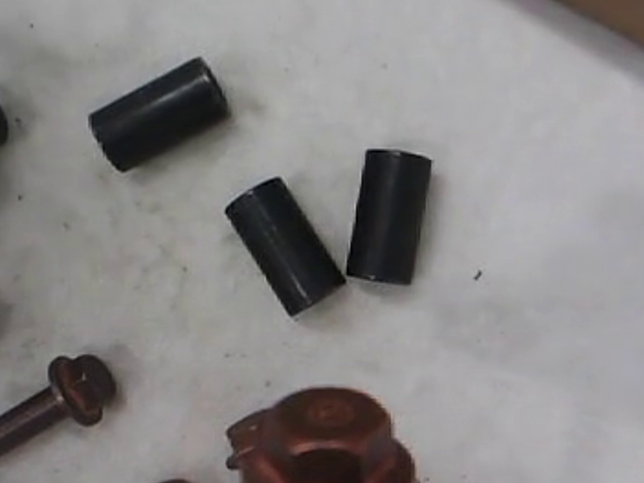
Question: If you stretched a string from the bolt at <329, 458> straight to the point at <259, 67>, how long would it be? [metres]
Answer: Just about 0.167 m.

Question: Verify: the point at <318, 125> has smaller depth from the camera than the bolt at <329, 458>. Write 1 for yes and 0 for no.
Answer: 0

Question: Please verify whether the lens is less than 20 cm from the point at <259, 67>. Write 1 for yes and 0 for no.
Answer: 0

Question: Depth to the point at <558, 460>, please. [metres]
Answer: Its depth is about 0.238 m.

